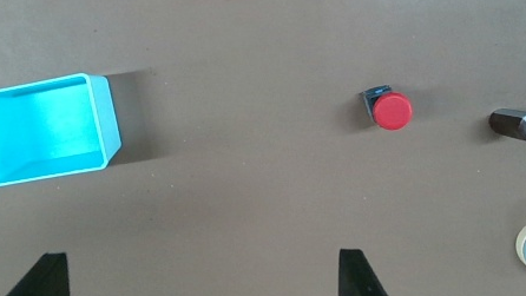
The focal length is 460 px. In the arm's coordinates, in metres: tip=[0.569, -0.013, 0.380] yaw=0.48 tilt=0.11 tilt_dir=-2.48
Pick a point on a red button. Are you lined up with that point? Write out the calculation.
Red button: at (392, 110)
Where the gripper would land: (261, 105)
Gap right in the picture ~ 0.135 m
Gap up in the picture ~ 0.005 m
Picture right, in the arm's axes = (cos(yaw), sin(yaw)) = (cos(0.48), sin(0.48)) = (0.887, 0.462)
Picture up, in the arm's axes = (-sin(yaw), cos(yaw)) = (-0.462, 0.887)
Move = gap right * picture right + gap up * picture up = 0.135 * (0.887, 0.462) + 0.005 * (-0.462, 0.887) = (0.117, 0.067) m
New position = tip + move = (0.569, -0.013) + (0.117, 0.067) = (0.686, 0.054) m
Distance to move = sqrt(0.117**2 + 0.067**2) = 0.135 m
Lined up (within 0.02 m)? 0.135 >= 0.02, so no
